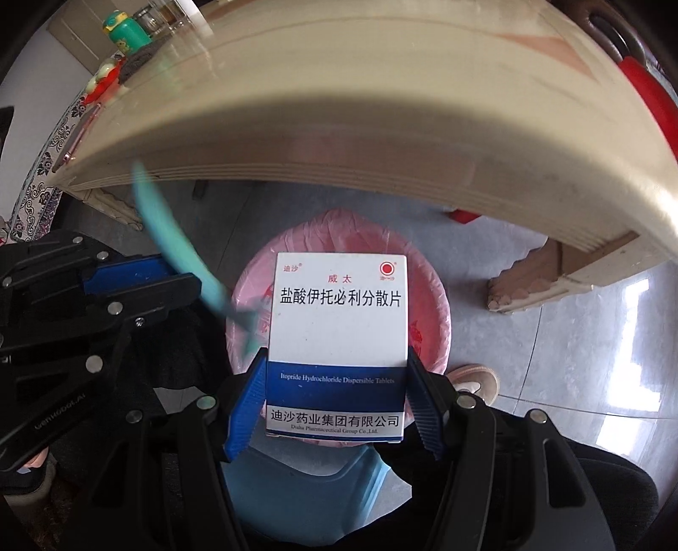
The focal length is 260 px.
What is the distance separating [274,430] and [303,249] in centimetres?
25.6

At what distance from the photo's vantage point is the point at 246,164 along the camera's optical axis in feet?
0.69

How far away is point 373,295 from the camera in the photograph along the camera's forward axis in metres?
0.11

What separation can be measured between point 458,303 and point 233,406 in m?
0.51

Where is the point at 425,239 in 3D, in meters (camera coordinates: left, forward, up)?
(-0.196, 0.543, 0.103)

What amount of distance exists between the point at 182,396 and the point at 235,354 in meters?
0.52

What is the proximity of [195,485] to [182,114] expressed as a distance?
20.4 cm

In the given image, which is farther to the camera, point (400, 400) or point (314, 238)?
point (314, 238)

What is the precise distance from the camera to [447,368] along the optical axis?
1.559ft

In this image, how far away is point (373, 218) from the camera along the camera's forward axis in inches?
22.79

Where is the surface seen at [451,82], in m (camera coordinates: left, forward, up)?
(-0.057, 0.089, 0.100)

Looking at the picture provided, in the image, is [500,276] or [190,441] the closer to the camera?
[190,441]

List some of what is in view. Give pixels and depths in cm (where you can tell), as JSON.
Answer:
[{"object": "green bottle", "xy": [126, 29]}, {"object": "blue stool", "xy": [304, 487], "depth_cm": 28.4}, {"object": "pink shoe", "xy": [475, 381], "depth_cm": 40.3}]

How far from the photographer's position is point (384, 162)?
139 millimetres

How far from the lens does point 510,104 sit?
80 mm

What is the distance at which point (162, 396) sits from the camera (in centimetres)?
62.7

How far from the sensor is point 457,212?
51.0 centimetres

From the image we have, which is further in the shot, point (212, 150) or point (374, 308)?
point (212, 150)
